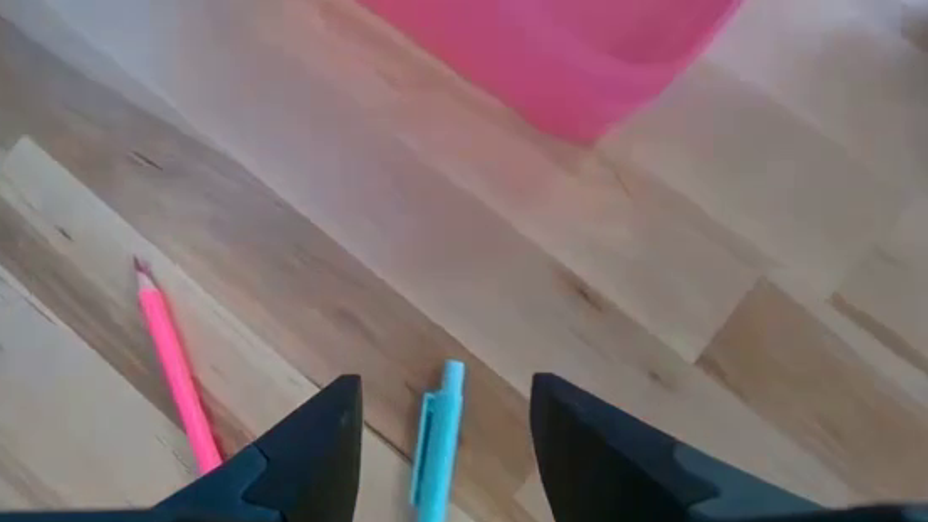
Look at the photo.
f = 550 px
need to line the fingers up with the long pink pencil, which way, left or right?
left
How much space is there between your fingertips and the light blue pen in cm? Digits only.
7.7
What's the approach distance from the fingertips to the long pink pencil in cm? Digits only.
8.7
